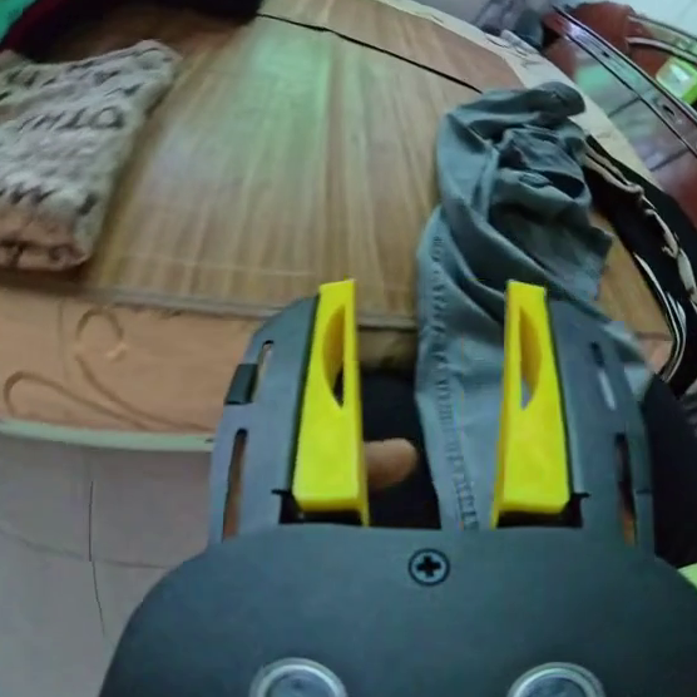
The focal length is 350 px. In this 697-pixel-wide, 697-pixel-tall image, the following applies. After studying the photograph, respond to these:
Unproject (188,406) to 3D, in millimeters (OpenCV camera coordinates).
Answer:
(-166, 62, 353)

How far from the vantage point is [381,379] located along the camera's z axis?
346 mm

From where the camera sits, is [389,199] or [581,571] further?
[389,199]

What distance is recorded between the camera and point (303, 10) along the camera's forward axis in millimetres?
699

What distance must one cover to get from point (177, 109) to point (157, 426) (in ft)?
1.35

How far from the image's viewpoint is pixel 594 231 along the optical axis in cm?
49.5

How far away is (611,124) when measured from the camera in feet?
3.22

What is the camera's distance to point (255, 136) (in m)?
0.42

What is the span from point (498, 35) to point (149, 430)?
2.35 m

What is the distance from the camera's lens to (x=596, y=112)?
1024 millimetres

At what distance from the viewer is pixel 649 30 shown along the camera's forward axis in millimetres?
833

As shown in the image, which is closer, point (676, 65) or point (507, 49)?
point (676, 65)

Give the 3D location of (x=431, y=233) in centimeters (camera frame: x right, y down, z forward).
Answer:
(10.2, -14.3, 41.5)

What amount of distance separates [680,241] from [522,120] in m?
0.62

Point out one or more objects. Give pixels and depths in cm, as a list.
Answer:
- wooden-topped bed [297,144]: 44.1 cm
- faded blue denim jeans [505,204]: 47.7 cm

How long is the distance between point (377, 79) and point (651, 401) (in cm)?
80.5

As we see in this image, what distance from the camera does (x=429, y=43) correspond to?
0.88 metres

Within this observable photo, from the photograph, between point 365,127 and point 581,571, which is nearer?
point 581,571
